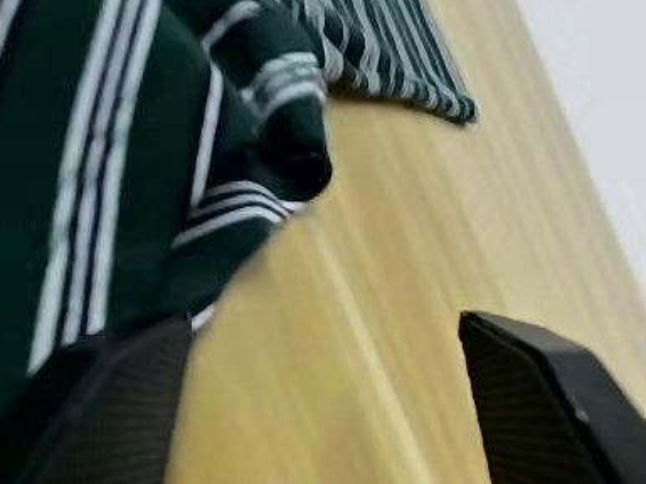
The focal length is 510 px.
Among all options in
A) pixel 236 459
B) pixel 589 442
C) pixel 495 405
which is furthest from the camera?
pixel 236 459

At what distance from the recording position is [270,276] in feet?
0.49

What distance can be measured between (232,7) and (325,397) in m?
0.12

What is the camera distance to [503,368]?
82mm

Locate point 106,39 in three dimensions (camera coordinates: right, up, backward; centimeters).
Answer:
(-5.2, 4.8, -12.3)

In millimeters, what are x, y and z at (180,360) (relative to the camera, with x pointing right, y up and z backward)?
(-27, -23, -95)

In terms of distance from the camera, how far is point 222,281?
0.12 metres

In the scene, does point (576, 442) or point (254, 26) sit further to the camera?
point (254, 26)

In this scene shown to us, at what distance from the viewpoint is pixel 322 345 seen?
0.16 meters

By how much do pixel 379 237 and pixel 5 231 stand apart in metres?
0.14

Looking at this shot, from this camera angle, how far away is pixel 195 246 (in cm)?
12.4

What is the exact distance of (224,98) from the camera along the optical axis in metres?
0.14

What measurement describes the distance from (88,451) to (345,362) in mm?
109

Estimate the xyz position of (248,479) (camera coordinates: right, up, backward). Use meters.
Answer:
(-0.018, -0.058, -0.118)

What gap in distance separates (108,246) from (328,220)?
0.09 metres

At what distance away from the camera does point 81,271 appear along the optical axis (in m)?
0.10

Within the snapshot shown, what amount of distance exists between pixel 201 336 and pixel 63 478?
2.72 inches

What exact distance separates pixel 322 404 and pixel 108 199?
0.08 metres

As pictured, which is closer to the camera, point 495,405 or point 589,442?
point 589,442

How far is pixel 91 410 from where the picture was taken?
2.40 inches

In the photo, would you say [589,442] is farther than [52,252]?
No

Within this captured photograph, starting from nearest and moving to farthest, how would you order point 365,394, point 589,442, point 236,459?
point 589,442 < point 236,459 < point 365,394

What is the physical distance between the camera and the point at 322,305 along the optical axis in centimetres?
16.3
